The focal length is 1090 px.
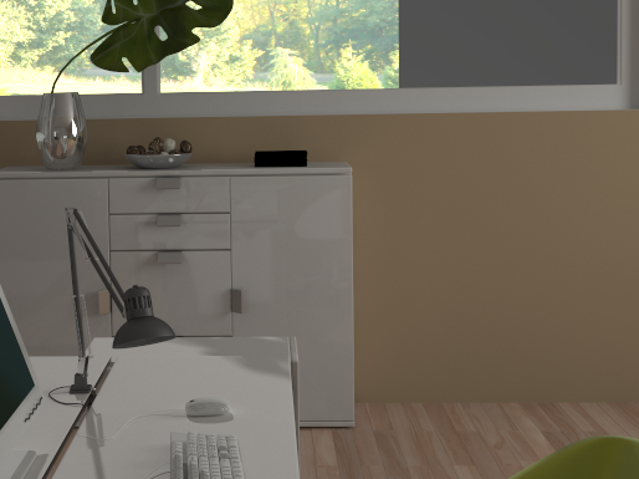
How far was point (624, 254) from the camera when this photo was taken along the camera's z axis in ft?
16.5

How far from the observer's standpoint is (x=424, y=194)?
4.95 meters

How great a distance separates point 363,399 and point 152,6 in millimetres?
1997

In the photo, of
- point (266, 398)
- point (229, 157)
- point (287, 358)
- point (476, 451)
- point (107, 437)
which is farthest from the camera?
point (229, 157)

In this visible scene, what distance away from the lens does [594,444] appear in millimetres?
2064

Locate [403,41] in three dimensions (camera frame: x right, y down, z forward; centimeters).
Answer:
(38, -89, 495)

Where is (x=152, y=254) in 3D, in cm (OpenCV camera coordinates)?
(-70, 6, 455)

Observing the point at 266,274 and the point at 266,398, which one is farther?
the point at 266,274

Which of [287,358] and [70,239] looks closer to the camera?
[70,239]

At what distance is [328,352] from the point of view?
464 centimetres

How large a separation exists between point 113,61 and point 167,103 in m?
0.41

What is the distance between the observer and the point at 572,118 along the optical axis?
4923 mm

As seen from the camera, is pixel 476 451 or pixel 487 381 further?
pixel 487 381

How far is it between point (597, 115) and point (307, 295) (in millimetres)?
1520

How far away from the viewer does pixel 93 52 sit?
462 cm

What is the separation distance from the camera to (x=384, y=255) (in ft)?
16.3

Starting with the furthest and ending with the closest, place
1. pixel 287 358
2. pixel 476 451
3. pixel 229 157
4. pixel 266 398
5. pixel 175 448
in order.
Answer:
pixel 229 157
pixel 476 451
pixel 287 358
pixel 266 398
pixel 175 448

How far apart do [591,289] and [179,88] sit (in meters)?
2.04

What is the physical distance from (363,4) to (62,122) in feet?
4.79

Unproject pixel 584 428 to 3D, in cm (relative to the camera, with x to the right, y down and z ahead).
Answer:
(109, 77, 474)

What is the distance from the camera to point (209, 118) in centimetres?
484

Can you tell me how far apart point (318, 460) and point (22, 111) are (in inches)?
80.8

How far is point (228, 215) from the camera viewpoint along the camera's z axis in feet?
14.9
